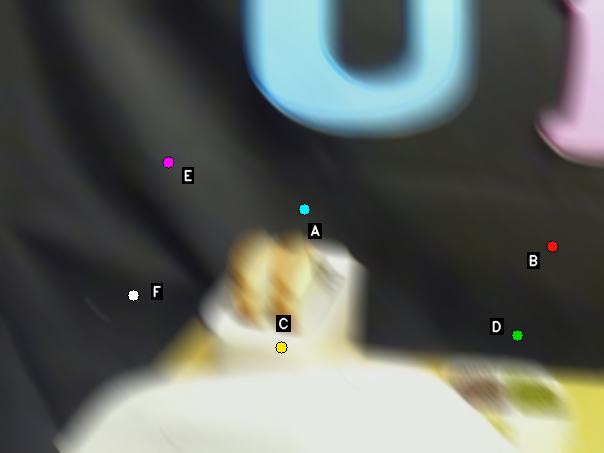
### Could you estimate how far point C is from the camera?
41.8cm

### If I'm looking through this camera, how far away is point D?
59.0cm

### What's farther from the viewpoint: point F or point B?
point F

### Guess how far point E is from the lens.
63.2cm

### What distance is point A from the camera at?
62.4cm

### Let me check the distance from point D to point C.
38.1cm

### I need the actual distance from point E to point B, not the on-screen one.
55.1cm

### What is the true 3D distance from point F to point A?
33.6cm

